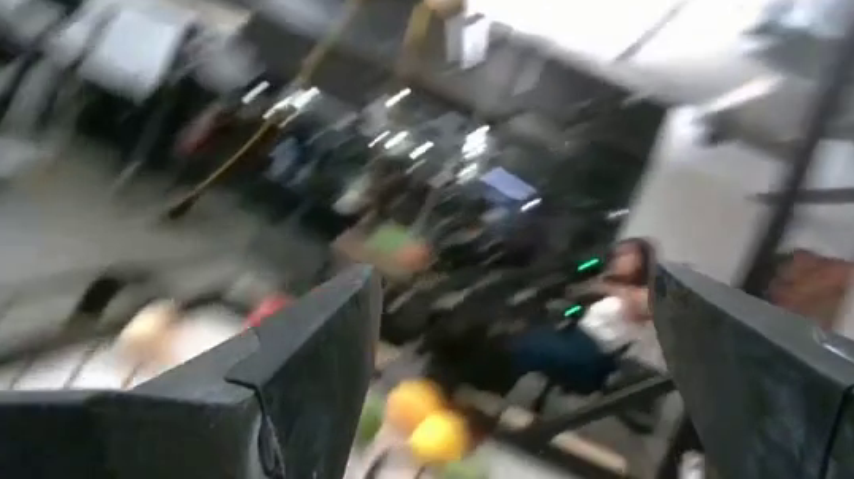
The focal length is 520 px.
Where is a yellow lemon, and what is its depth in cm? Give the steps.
Location: (440, 438)
Edges: (408, 439), (468, 435)
Apparent span = sqrt((468 - 408)^2 + (439 - 435)^2) = 60 px
Physical span: about 7.2 cm
Depth = focal length * physical span / apparent span = 520 * 7.2 / 60 = 62.4 cm
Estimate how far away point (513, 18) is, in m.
4.273
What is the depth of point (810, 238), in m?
3.601
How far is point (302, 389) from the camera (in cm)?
6.7
